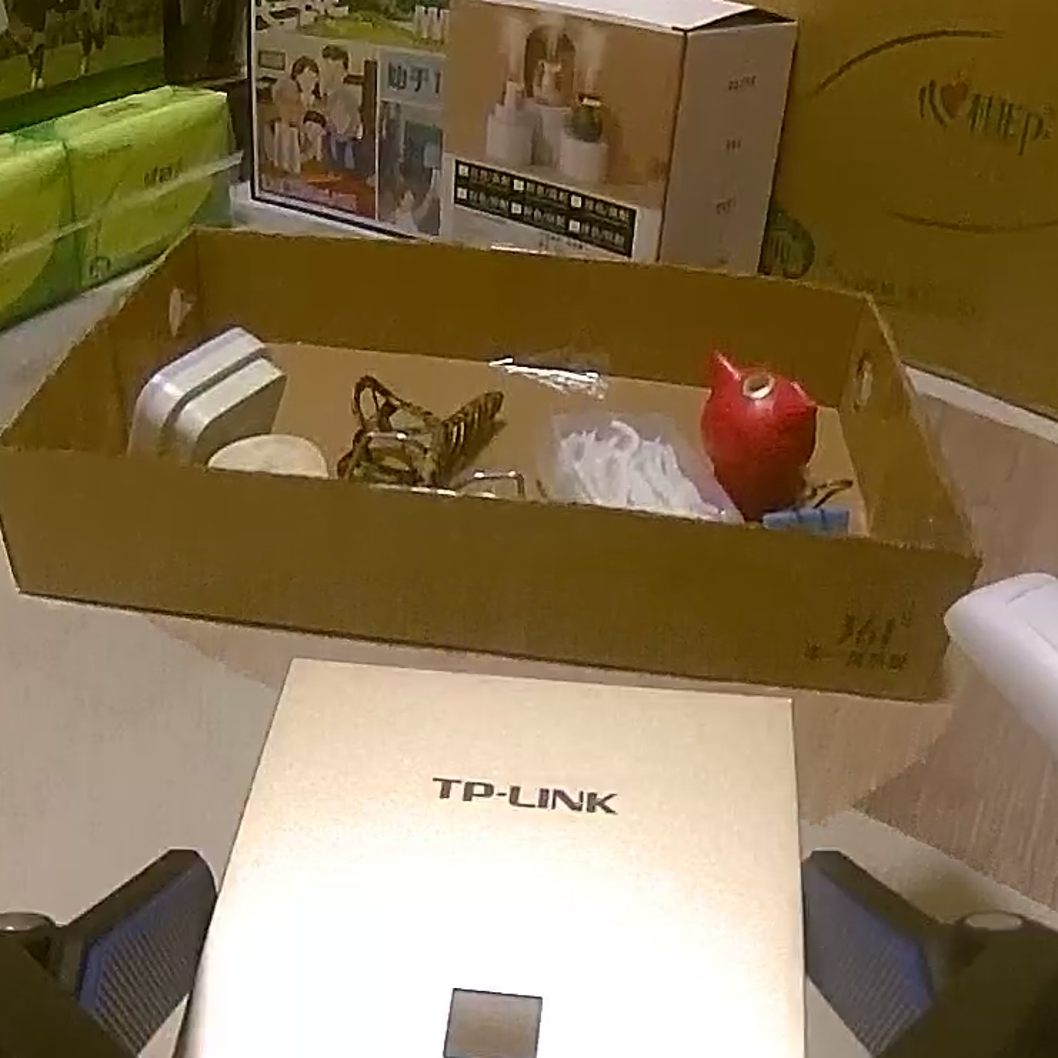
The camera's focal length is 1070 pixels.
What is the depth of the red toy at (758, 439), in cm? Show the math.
Actual size ≈ 4.4 cm
Opposite edges: (700, 428), (813, 451)
Size in pixels = sqrt((813 - 700)^2 + (451 - 428)^2) = 115 px
Depth = focal length * actual size / size in pixels = 1070 * 4.4 / 115 = 40.9 cm
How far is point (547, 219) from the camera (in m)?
0.497
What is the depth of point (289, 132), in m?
0.652
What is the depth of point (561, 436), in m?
0.416
